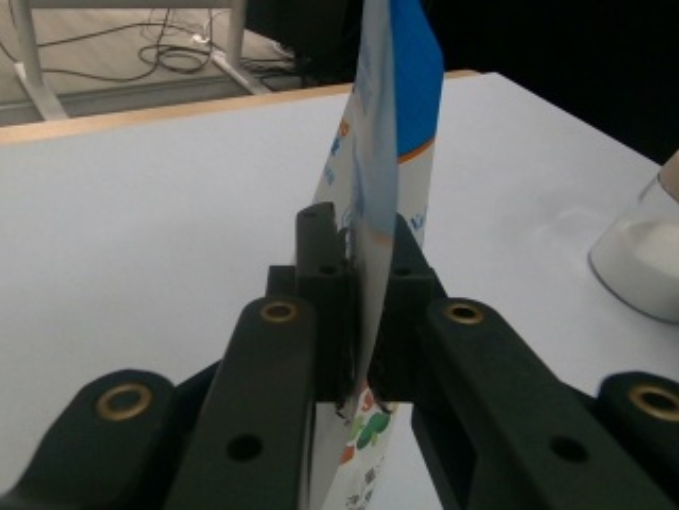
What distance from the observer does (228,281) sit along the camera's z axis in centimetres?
24.8

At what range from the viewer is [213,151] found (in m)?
0.332

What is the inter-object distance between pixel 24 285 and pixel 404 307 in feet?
0.673

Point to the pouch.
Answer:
(389, 160)

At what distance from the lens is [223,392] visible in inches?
2.29

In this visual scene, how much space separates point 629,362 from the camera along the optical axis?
0.289m

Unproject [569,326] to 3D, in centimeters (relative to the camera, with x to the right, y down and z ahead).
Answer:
(14.5, 4.5, 29.8)

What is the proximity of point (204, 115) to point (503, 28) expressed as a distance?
3.739ft

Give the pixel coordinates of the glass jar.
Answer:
(677,249)

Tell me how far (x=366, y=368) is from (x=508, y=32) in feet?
4.489

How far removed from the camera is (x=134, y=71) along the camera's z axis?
1.741 meters

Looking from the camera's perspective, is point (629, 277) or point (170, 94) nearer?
point (629, 277)

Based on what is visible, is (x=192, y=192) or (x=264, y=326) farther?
(x=192, y=192)

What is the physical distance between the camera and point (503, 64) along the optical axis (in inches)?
49.44

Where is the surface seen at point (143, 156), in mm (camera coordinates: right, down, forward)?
(-135, -68, 307)

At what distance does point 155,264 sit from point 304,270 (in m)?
0.182

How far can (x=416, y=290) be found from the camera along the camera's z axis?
86 millimetres

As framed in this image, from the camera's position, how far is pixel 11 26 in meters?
1.717

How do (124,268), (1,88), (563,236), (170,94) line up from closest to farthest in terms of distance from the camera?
(124,268)
(563,236)
(1,88)
(170,94)
